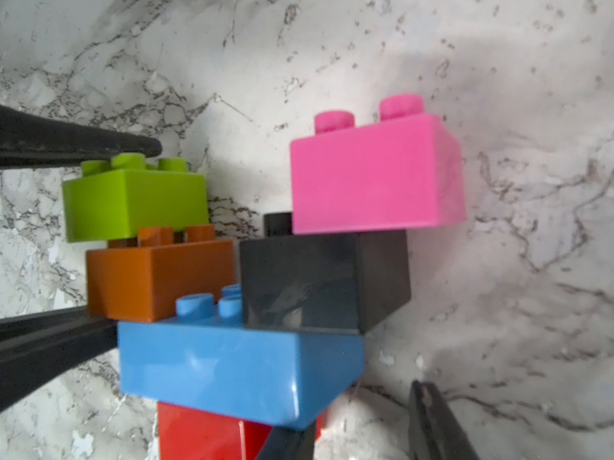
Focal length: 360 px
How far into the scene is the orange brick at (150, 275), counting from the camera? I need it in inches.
~3.8 inches
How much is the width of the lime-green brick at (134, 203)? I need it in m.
~0.023 metres
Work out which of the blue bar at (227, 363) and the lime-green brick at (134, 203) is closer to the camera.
The blue bar
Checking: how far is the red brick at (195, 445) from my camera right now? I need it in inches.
~3.7 inches
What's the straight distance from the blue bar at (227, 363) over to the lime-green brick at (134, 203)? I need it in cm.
~5.5 centimetres
